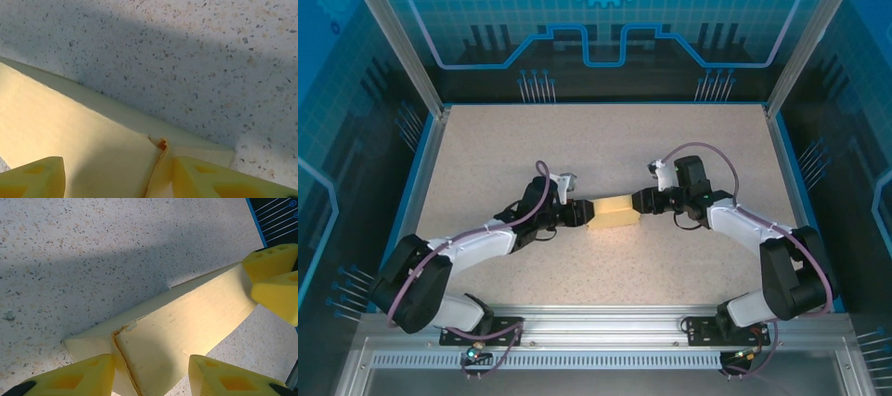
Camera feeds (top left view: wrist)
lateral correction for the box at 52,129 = left
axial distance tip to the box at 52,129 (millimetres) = 25
